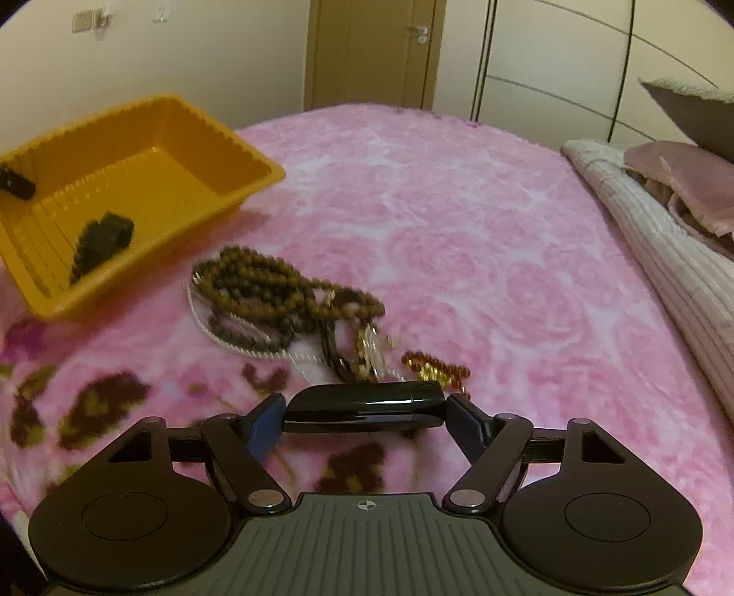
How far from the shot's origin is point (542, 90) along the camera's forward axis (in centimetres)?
150.7

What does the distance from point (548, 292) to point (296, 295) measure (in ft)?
0.780

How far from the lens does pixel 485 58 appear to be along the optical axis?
59.27 inches

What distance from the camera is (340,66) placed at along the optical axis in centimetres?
180.7

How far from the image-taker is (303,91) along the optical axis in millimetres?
1964

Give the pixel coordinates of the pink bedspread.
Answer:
(458, 220)

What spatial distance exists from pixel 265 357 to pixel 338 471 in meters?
0.082

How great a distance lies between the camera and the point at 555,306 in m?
0.282

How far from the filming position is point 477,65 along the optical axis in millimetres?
1535

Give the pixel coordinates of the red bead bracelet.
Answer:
[435, 367]

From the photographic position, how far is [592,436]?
0.075 m

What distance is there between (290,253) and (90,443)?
21.4 centimetres

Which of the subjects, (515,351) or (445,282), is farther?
(445,282)

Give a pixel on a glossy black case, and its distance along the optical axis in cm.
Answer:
(364, 407), 12.9 cm

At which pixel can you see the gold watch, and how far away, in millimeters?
(369, 355), 176 millimeters

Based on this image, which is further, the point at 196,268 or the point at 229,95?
the point at 229,95

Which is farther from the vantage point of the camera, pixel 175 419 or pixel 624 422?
pixel 624 422

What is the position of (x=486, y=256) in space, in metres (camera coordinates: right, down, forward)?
(0.124, -0.062, 0.337)

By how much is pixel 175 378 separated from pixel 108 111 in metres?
0.304

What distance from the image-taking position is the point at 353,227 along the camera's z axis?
1.121 ft

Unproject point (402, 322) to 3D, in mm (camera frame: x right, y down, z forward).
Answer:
(24, 4, 235)
